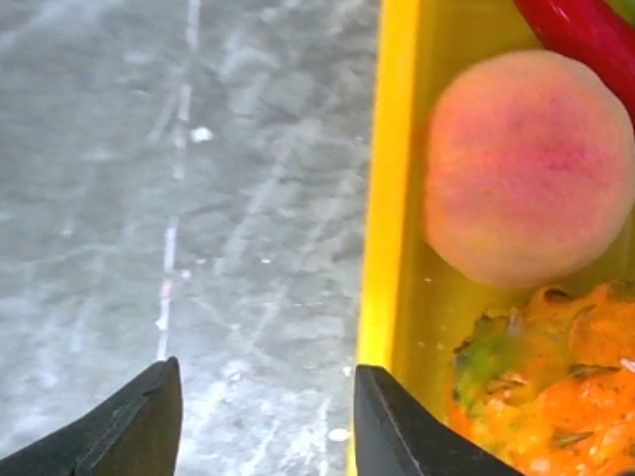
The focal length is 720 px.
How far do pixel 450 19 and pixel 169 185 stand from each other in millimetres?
134

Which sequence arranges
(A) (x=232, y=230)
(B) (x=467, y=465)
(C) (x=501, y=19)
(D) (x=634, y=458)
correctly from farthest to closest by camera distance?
(A) (x=232, y=230) → (C) (x=501, y=19) → (D) (x=634, y=458) → (B) (x=467, y=465)

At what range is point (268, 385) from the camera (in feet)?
1.024

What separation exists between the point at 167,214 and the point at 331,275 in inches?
3.02

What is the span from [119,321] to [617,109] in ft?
0.719

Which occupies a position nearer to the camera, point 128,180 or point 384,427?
point 384,427

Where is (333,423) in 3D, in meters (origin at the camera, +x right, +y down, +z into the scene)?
(0.007, 0.081, 0.309)

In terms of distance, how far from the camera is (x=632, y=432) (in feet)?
0.634

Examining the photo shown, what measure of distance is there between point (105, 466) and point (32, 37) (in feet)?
0.912

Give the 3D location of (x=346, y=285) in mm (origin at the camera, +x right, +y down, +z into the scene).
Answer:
(12, 20, 304)

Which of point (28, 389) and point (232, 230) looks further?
point (28, 389)

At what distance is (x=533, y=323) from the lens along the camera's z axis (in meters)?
0.224

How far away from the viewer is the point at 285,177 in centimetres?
30.5

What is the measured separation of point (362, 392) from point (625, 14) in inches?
8.19

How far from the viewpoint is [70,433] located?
0.098 metres

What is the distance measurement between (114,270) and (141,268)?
0.042 feet

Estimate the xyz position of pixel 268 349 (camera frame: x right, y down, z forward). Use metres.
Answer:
(-0.022, 0.049, 0.311)

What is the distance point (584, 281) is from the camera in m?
0.277

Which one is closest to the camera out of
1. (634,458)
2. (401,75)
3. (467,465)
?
(467,465)

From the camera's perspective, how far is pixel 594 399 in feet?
0.653

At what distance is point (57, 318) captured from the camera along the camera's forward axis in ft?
1.069

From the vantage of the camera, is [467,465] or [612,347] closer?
[467,465]

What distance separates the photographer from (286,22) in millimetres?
301
